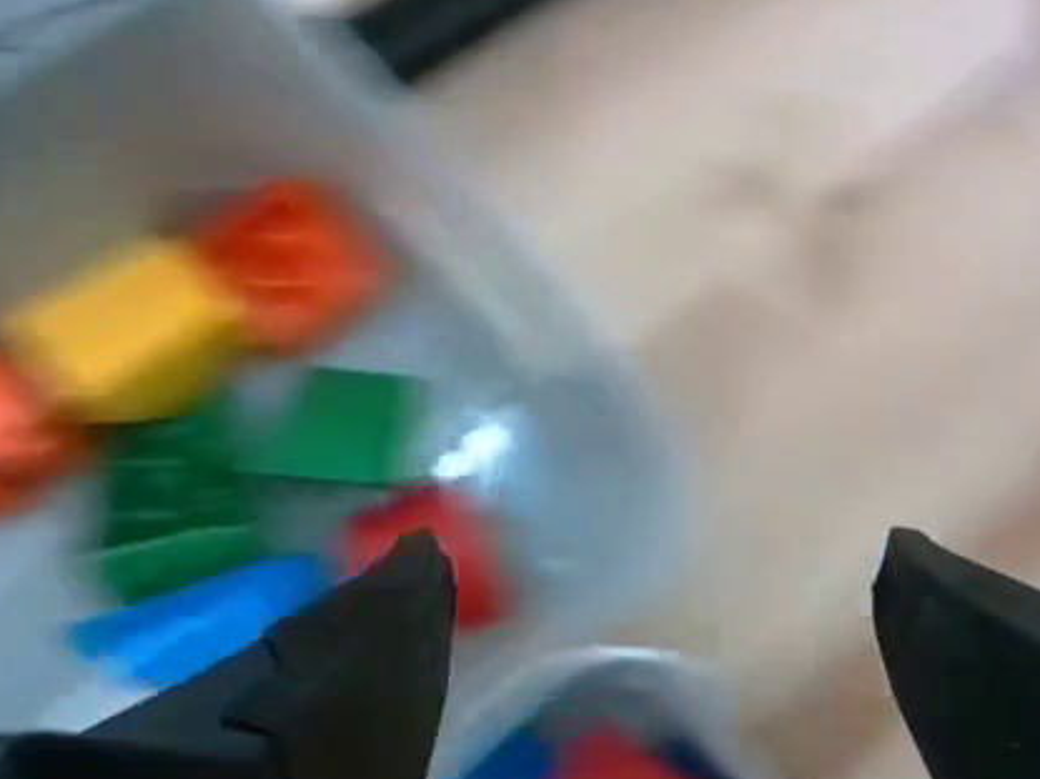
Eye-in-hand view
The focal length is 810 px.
Mirror this picture across its vertical midline: is the small yellow block at (124, 339) now left or right of centre? right
In a selfie-style mirrored version of this photo, is the small yellow block at (124, 339) on the left side? no
